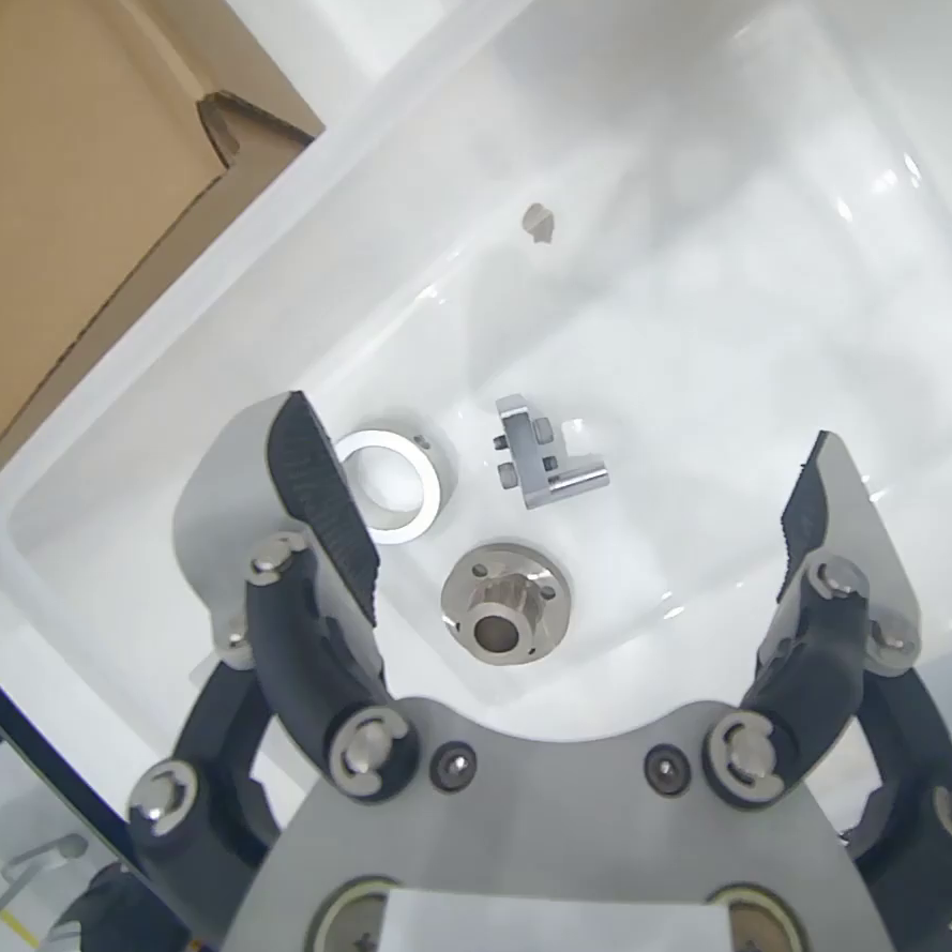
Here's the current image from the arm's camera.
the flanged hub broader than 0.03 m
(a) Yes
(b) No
a
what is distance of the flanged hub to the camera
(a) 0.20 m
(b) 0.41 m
a
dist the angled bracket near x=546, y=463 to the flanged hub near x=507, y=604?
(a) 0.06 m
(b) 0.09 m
a
